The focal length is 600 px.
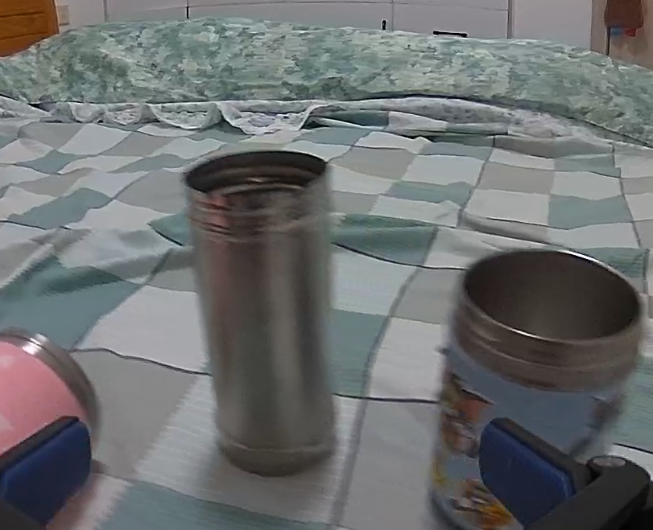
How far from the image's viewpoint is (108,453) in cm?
28.8

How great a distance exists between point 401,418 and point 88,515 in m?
0.173

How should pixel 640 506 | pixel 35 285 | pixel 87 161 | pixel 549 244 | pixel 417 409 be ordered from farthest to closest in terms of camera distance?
1. pixel 87 161
2. pixel 549 244
3. pixel 35 285
4. pixel 417 409
5. pixel 640 506

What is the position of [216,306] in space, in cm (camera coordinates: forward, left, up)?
(25.5, 4.7, -1.8)

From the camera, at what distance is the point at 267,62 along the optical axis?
45.70 inches

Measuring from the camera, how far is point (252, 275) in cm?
24.0

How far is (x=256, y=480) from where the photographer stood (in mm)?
280

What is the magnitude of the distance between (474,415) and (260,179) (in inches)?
5.18

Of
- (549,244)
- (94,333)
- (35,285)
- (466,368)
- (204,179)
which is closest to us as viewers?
(466,368)

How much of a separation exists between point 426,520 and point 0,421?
191mm

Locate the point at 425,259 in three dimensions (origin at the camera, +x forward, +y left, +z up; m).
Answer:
(0.525, -0.087, 0.005)

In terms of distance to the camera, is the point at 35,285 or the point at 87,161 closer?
the point at 35,285

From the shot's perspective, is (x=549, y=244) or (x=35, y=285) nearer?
(x=35, y=285)

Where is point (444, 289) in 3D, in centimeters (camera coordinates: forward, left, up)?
(47.6, -9.5, -1.9)

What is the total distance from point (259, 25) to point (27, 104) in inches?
22.08

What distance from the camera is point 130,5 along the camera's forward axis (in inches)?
92.81

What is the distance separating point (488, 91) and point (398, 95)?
15.6cm

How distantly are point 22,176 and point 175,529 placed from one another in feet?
2.388

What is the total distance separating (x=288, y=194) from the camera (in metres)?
0.231

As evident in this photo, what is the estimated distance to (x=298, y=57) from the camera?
1.137 m

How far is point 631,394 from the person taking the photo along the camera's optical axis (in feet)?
1.098

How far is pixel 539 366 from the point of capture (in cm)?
19.6

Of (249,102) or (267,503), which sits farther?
(249,102)
